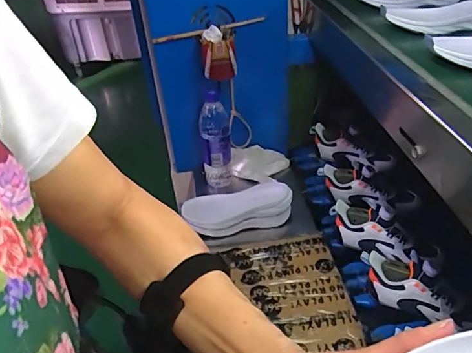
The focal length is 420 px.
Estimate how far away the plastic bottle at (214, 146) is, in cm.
92.9
